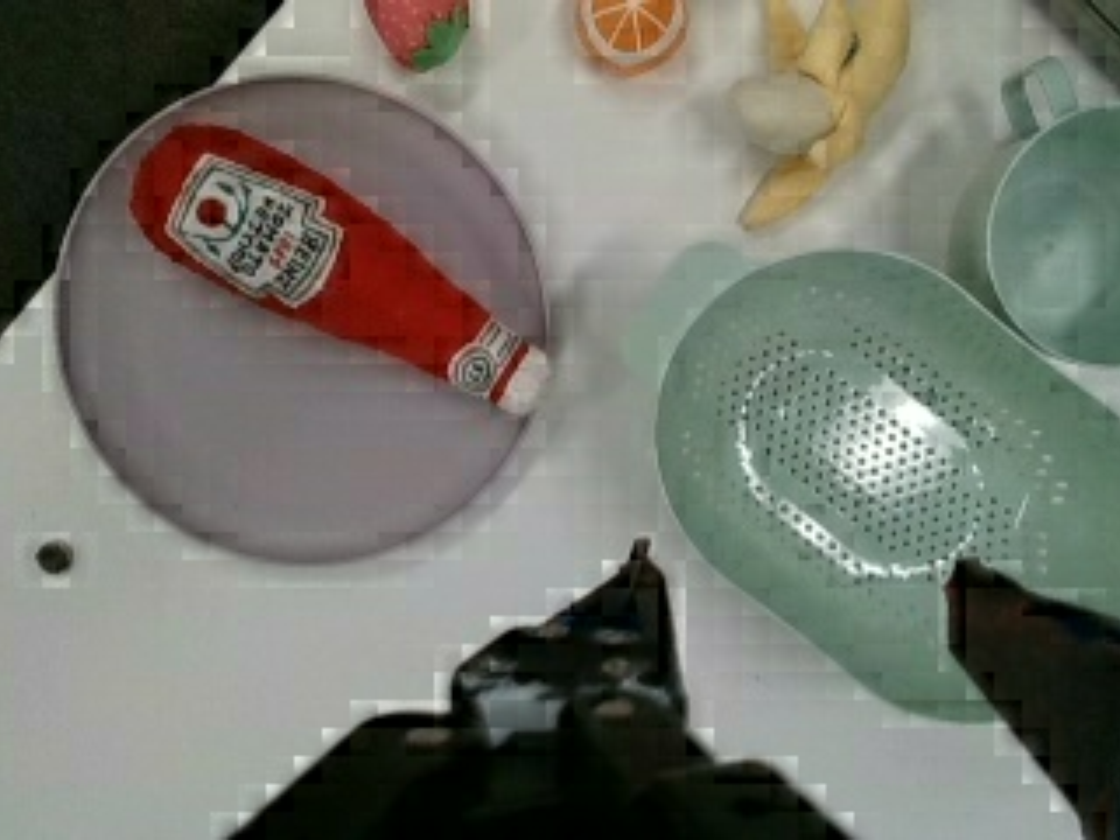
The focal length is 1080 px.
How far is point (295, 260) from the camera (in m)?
0.507
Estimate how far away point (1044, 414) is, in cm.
51.1
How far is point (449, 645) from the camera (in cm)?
57.9
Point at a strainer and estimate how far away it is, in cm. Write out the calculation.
Position in the image: (883, 446)
Endpoints: (774, 608), (999, 327)
Span in the image = √((999 - 774)² + (608 - 327)²) = 360 px
Real span ≈ 17.0 cm
Depth = focal length · real span / span in the image = 1080 · 17.0 / 360 = 51.0 cm
